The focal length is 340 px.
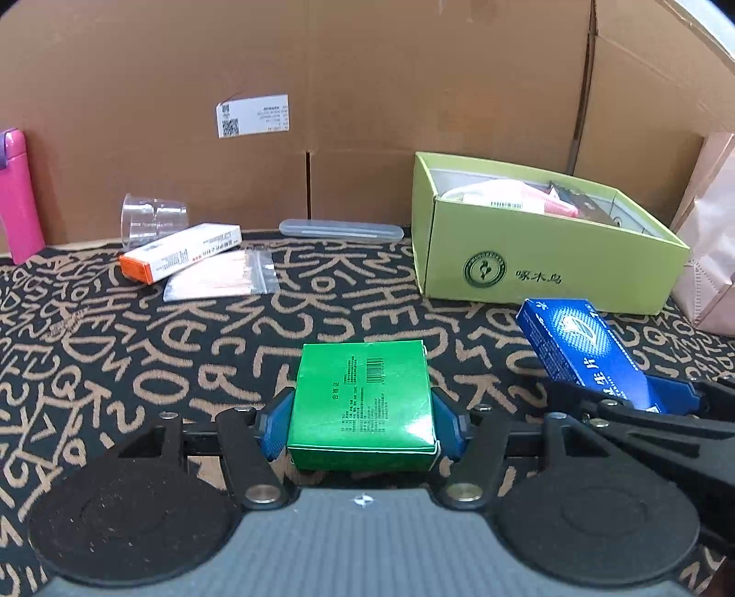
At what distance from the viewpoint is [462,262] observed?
25.3cm

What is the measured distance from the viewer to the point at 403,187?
372 millimetres

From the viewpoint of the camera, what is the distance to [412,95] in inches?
12.12

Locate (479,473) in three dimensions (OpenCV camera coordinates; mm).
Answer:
(26, 36, 66)

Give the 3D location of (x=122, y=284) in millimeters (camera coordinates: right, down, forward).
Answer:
(-232, -25, 272)

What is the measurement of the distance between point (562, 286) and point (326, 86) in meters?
0.300

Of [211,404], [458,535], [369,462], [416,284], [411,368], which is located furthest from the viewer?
[416,284]

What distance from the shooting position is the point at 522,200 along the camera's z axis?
0.236 metres

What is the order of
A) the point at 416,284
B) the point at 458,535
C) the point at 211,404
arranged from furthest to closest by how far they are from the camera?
1. the point at 416,284
2. the point at 211,404
3. the point at 458,535

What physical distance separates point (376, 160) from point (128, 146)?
0.302m

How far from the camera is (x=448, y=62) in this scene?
28.4cm

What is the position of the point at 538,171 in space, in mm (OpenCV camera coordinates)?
(208, -162, 338)

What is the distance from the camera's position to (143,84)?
0.854ft

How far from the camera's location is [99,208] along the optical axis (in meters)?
0.341

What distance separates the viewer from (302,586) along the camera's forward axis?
1.46 inches

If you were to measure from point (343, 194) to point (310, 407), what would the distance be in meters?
0.292

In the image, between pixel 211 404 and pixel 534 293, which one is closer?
pixel 211 404

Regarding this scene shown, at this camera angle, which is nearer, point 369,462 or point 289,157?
point 369,462

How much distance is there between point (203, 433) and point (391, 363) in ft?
0.289

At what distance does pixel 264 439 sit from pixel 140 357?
0.161 m

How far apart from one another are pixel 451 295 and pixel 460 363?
7.3cm

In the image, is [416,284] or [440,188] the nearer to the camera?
[416,284]

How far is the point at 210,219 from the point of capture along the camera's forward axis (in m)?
0.374
